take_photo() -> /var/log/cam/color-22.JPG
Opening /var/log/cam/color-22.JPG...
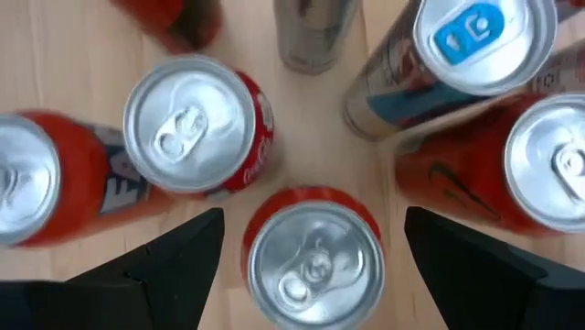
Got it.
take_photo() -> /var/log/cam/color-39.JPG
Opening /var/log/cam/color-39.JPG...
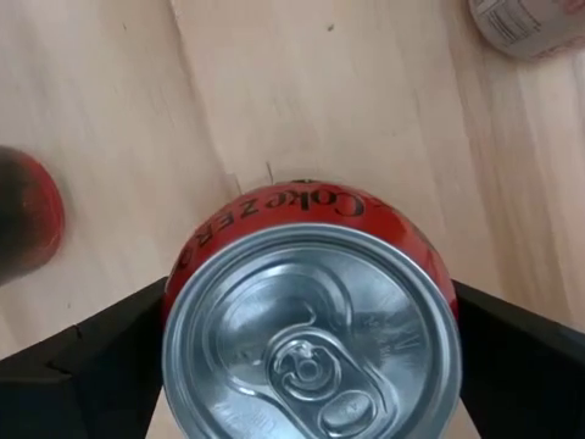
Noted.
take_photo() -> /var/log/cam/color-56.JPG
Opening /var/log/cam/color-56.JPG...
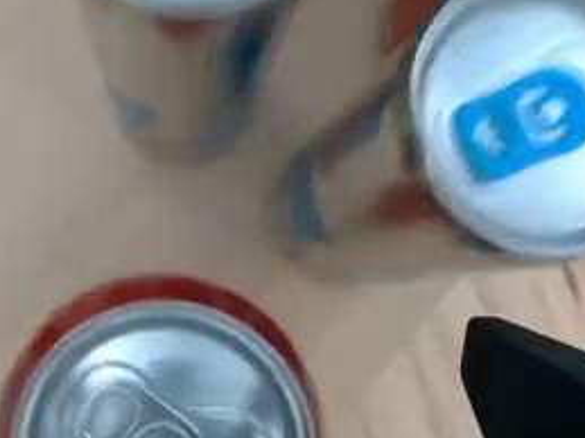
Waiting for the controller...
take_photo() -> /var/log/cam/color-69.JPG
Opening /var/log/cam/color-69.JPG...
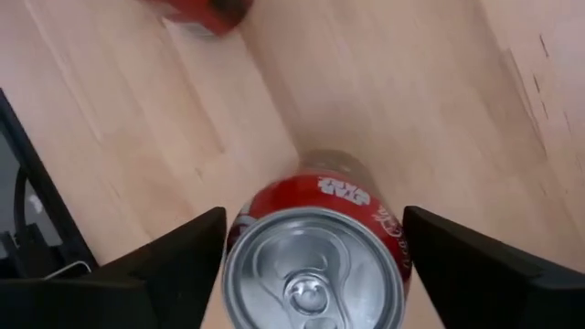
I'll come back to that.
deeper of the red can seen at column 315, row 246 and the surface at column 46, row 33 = surface at column 46, row 33
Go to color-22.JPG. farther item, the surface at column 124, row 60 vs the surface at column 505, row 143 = surface at column 124, row 60
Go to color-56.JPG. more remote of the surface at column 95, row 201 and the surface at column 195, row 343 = surface at column 95, row 201
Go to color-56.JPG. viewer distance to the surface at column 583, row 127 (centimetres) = 13.5
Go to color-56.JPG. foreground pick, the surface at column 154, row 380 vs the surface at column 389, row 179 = surface at column 154, row 380
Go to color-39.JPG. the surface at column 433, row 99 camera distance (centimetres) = 18.3
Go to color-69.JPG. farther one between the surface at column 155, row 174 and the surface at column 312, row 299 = surface at column 155, row 174
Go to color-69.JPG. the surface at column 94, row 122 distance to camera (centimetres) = 22.7
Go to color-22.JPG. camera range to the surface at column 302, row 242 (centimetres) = 11.6
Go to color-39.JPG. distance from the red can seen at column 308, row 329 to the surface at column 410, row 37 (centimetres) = 15.0
